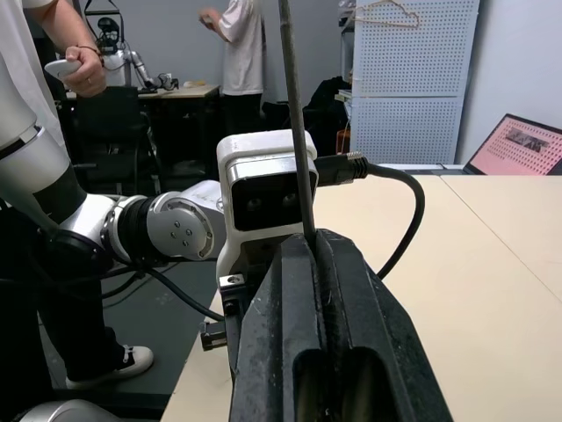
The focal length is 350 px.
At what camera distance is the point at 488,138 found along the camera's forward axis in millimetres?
1220

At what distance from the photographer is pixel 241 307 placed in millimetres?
169

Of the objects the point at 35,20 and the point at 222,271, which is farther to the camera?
the point at 35,20

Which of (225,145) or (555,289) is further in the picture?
(555,289)

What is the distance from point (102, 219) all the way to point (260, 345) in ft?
0.954

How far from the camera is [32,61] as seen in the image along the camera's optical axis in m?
0.740

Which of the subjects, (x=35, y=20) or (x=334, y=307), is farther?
(x=35, y=20)

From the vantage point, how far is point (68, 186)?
30.0 cm

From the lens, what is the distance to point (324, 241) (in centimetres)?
8.7

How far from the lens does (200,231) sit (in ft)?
0.880

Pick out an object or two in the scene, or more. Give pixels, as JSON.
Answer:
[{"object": "thin rod", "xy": [296, 132]}]

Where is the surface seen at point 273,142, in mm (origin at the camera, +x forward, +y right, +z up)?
(160, -1, 33)

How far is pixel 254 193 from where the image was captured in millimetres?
156

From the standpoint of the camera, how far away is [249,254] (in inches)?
7.19

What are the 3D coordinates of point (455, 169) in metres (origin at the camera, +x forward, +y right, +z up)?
(1.290, 0.676, 0.167)

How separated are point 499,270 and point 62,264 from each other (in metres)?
0.510

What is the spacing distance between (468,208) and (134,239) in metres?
0.576

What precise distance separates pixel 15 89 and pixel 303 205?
289 millimetres
